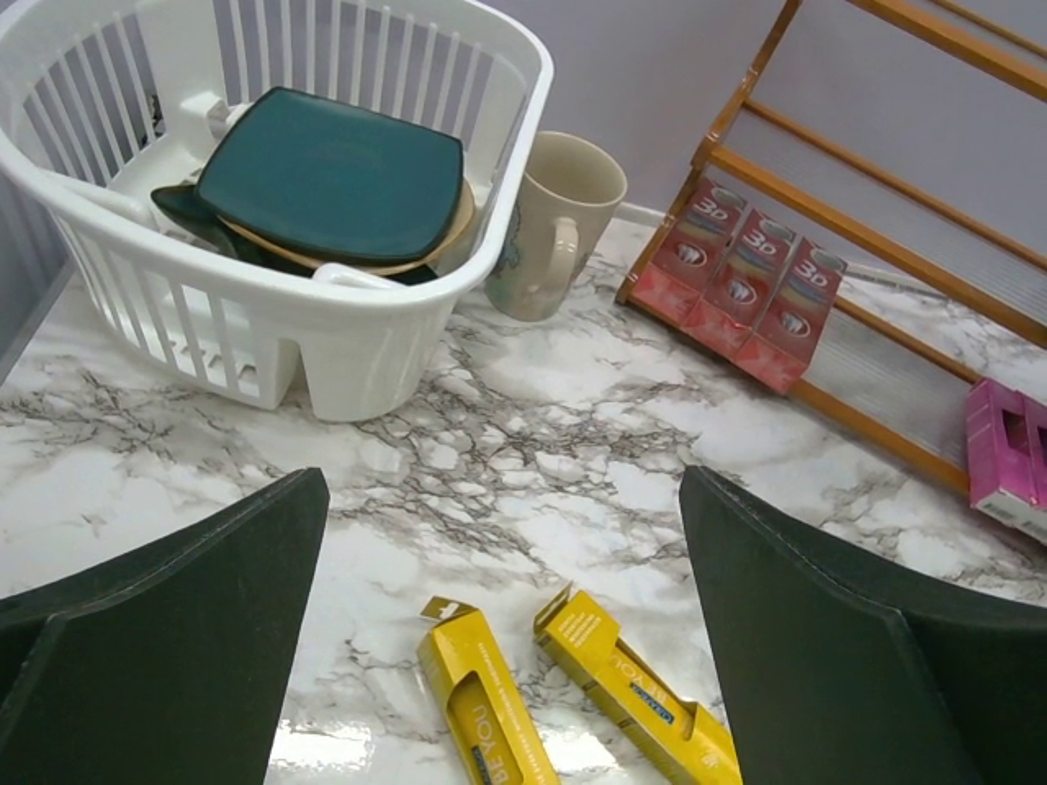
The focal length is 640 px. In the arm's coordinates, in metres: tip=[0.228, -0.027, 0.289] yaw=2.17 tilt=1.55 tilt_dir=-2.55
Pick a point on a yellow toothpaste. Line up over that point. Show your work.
Yellow toothpaste: at (674, 731)
Spot straight below the gripper: (385, 730)
Offset right in the picture ≈ 0.164 m
Offset up in the picture ≈ 0.002 m
Picture right, in the arm's axes = (cos(yaw), sin(yaw)) = (cos(2.17), sin(2.17)) = (-0.564, 0.826)
Picture up, in the arm's axes = (-sin(yaw), cos(yaw)) = (-0.826, -0.564)
Move = offset right × picture right + offset up × picture up = 0.164 × (-0.564, 0.826) + 0.002 × (-0.826, -0.564) = (-0.094, 0.134) m
Target = tip + move = (0.228, -0.027) + (-0.094, 0.134) = (0.134, 0.107) m
Length of the move = √((-0.094)² + 0.134²) = 0.164 m
Already lined up (within 0.02 m)? 0.164 ≥ 0.02, so no
